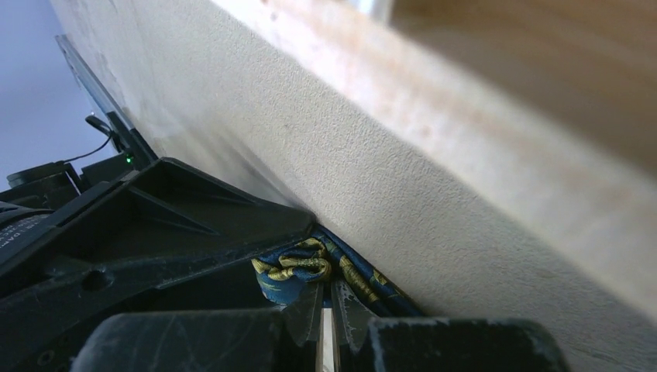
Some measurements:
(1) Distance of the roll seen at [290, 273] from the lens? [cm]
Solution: roughly 14.2 cm
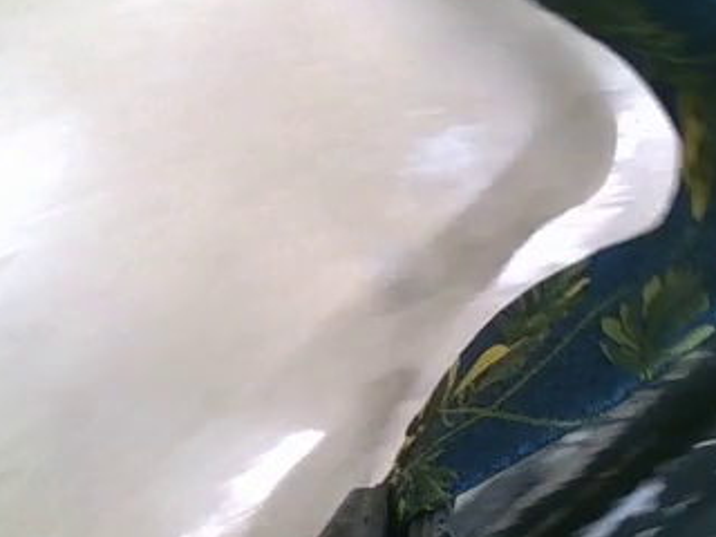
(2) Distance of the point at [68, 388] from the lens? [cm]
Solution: roughly 17.7 cm
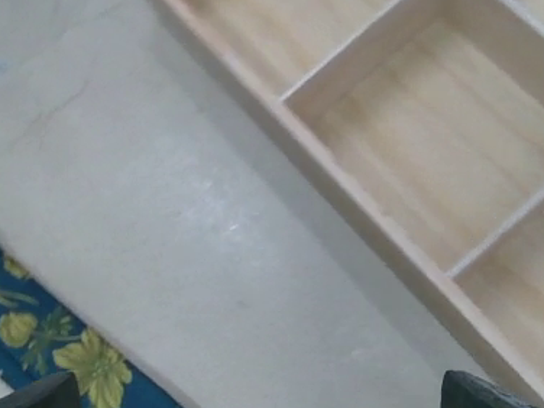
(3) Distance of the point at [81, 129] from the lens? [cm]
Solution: roughly 35.7 cm
